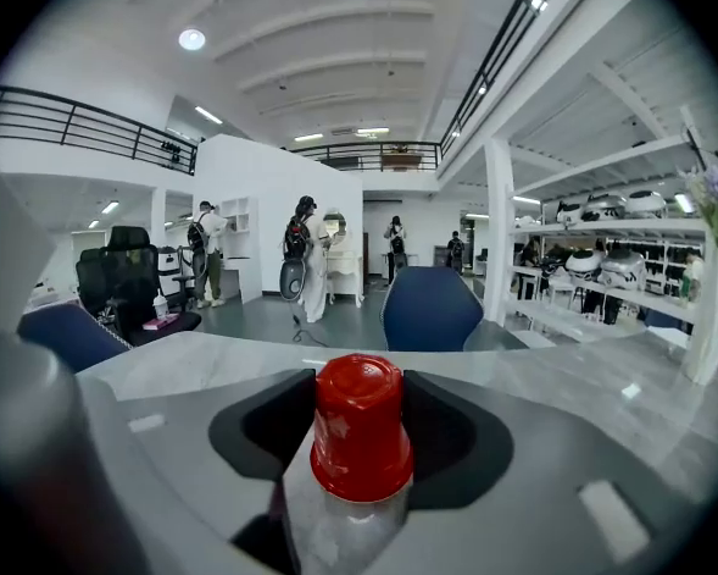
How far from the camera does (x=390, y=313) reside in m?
0.708

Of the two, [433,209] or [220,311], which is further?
[433,209]

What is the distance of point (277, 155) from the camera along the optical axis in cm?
283.1

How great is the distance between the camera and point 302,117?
17.281ft

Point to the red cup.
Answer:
(361, 425)

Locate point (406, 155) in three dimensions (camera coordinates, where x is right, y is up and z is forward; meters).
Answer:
(1.226, 3.385, 4.043)

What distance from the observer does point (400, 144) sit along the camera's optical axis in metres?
4.053

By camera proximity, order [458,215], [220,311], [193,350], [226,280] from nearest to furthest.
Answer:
[193,350], [220,311], [226,280], [458,215]

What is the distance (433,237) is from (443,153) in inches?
90.66

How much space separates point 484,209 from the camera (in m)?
4.541

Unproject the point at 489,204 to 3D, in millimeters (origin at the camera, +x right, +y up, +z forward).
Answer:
(1686, 1059, 1957)

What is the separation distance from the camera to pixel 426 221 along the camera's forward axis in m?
4.801

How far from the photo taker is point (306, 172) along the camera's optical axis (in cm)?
288.1

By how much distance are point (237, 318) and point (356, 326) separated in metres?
1.719

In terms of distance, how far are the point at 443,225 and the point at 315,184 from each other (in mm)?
3646

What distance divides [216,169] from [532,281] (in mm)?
6626

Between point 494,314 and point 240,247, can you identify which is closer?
point 494,314

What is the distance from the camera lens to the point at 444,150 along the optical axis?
3866 mm
